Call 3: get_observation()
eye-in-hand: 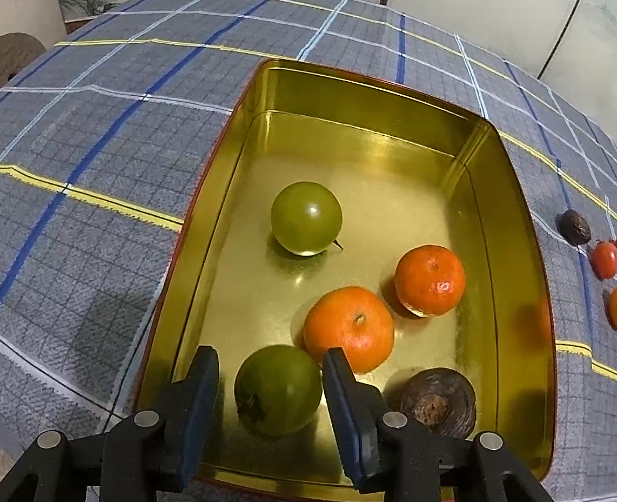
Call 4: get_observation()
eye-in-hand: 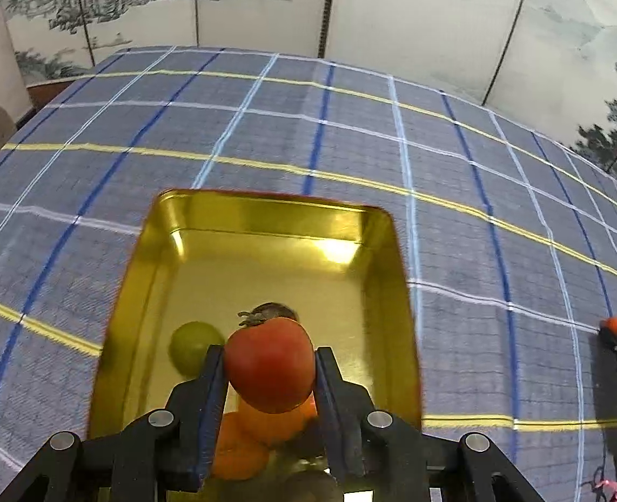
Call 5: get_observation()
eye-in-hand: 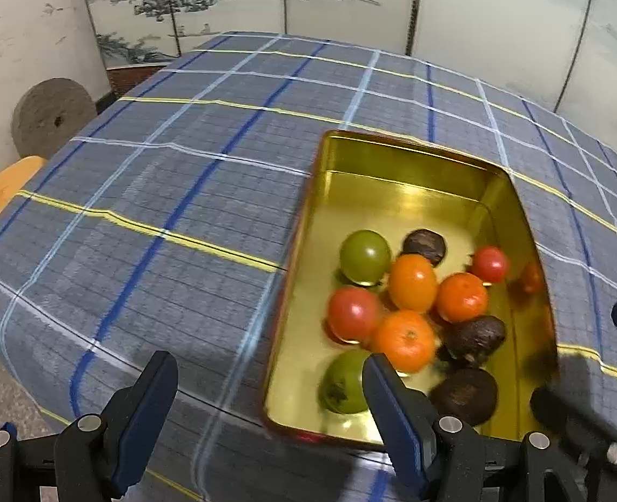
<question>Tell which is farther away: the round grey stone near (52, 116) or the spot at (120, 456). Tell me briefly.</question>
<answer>The round grey stone near (52, 116) lies farther out.</answer>
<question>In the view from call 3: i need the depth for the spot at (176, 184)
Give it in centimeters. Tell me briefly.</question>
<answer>The depth is 19.2 centimetres.</answer>
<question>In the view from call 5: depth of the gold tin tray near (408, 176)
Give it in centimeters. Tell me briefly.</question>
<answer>Maybe 29.5 centimetres.</answer>
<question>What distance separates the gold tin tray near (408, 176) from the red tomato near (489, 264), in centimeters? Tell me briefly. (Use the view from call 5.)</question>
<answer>It's about 11.2 centimetres.</answer>
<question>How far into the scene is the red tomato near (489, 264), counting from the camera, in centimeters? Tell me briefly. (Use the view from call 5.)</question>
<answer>Depth: 23.1 centimetres.</answer>
